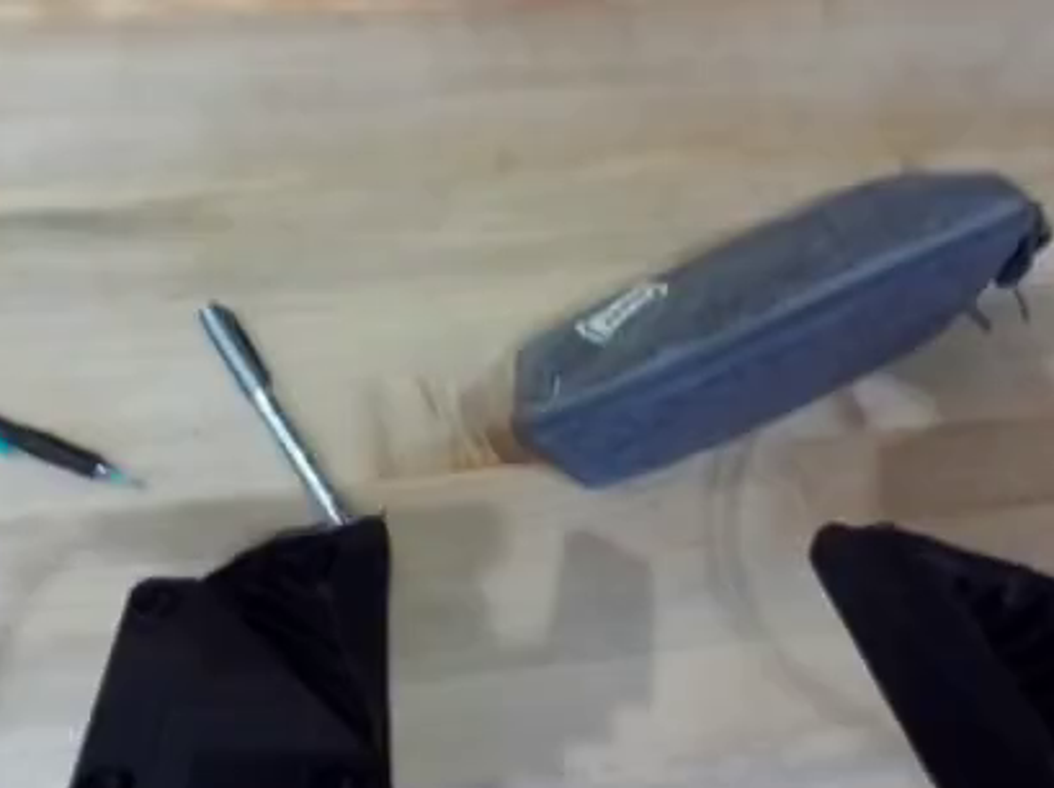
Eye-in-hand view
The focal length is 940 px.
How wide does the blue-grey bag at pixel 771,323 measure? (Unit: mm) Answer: Somewhere near 78 mm.
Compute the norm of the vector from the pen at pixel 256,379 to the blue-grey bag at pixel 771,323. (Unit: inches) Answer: Just about 8.3 in.
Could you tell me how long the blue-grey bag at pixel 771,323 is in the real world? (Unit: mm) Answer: close to 219 mm
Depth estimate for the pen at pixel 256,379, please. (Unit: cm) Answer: The camera is 41.2 cm from the pen at pixel 256,379.
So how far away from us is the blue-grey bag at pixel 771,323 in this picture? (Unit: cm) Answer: About 34.5 cm from the camera.
